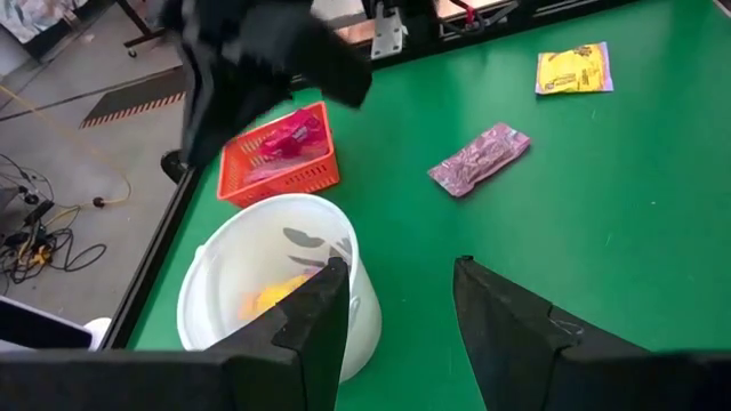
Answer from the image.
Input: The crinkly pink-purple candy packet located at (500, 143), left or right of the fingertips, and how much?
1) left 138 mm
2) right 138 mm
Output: 2
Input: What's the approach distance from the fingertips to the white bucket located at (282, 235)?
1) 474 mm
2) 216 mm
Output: 2
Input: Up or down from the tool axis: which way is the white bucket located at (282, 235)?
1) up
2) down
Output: 2
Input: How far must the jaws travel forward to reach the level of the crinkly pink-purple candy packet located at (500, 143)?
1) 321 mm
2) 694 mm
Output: 1
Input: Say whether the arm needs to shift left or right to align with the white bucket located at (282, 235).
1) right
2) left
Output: 2
